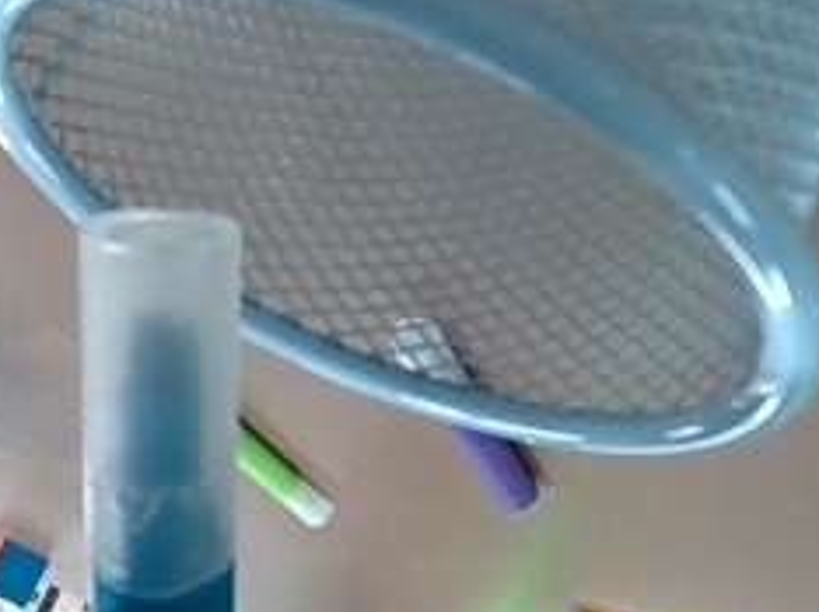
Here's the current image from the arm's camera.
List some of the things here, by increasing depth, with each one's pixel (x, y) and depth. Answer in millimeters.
purple marker: [502, 466], 476 mm
green marker: [257, 459], 631 mm

